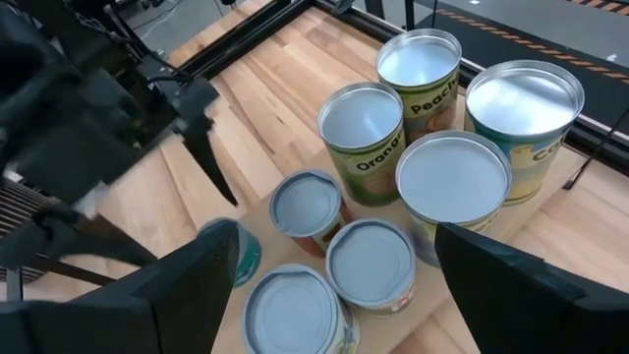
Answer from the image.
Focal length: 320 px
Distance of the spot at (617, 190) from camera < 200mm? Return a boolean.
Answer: False
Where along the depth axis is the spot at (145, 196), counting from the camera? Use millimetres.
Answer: About 495mm.
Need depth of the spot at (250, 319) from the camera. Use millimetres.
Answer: About 213mm.
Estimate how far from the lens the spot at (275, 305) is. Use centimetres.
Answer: About 21.6cm.
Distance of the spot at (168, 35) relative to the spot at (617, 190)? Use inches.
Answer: About 118.0in.
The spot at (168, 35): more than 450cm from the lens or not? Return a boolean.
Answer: False
